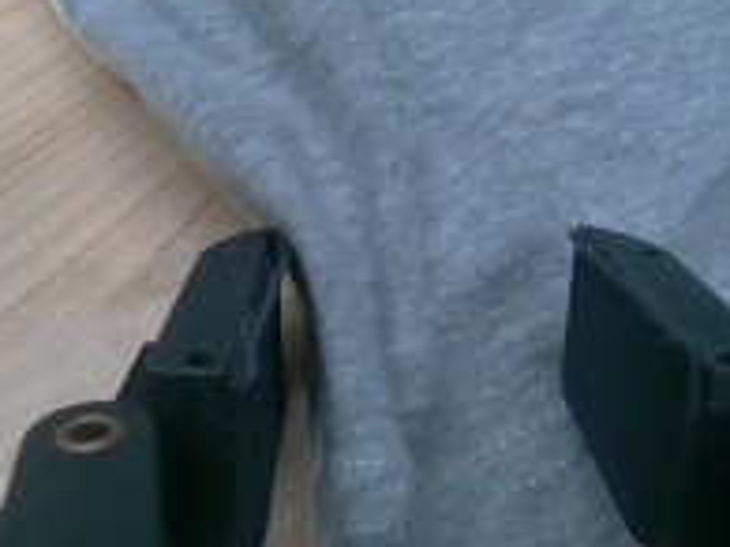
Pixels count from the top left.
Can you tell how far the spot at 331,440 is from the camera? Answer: About 8.9 centimeters from the camera.
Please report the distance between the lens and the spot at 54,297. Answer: Close to 11.4 centimeters.
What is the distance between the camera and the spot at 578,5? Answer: About 12.3 centimeters.
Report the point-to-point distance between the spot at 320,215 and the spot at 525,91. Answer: Looks like 3.7 centimeters.
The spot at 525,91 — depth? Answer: The depth is 11.3 centimeters.
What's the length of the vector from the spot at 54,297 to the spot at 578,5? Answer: The distance is about 8.9 centimeters.
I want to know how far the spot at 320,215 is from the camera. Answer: The camera is 9.7 centimeters from the spot at 320,215.
